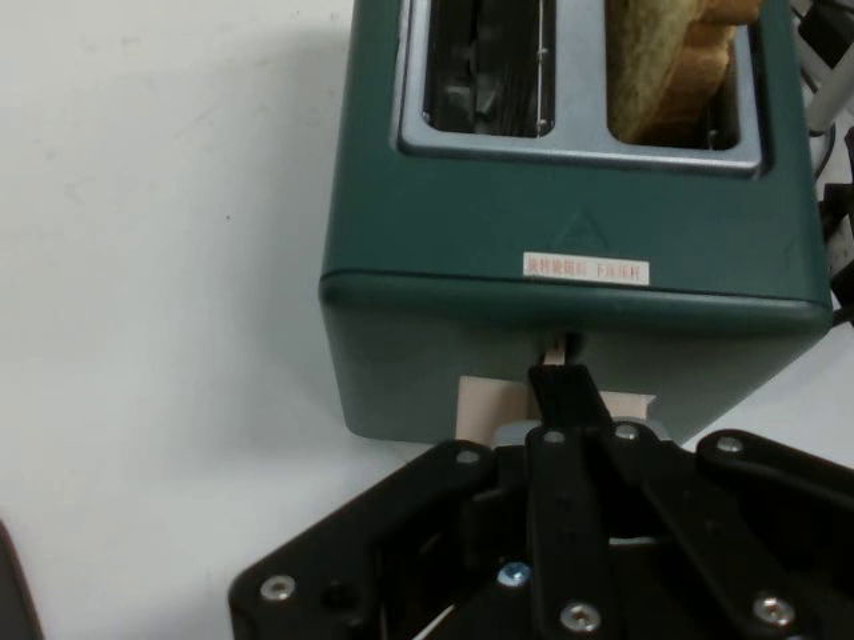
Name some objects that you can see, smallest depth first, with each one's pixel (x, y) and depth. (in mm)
- green toaster: [487, 214]; 199 mm
- bread slice: [669, 59]; 221 mm

